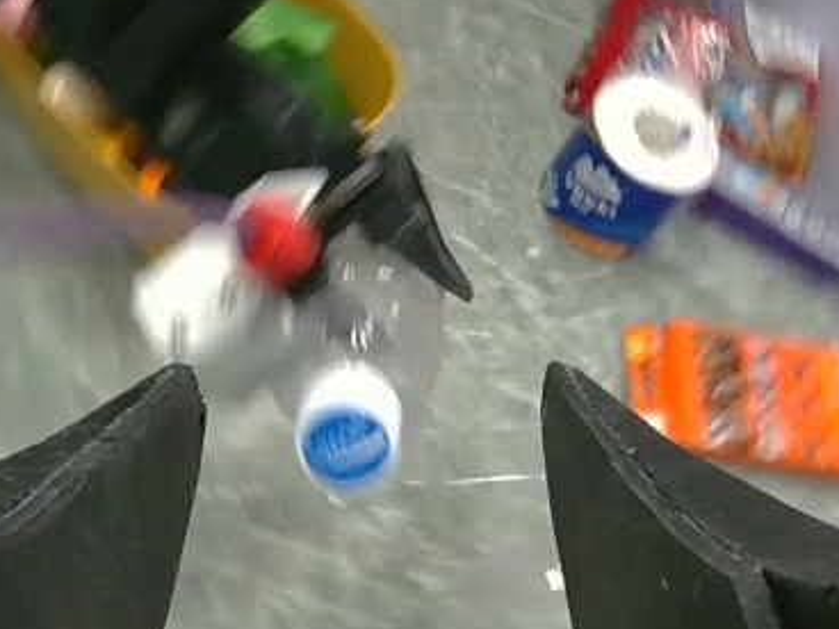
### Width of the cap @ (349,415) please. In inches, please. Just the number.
1.1

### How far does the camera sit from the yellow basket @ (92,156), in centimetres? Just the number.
54.4

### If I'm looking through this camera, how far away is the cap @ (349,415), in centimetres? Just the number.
24.7

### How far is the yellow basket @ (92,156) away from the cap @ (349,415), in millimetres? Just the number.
361

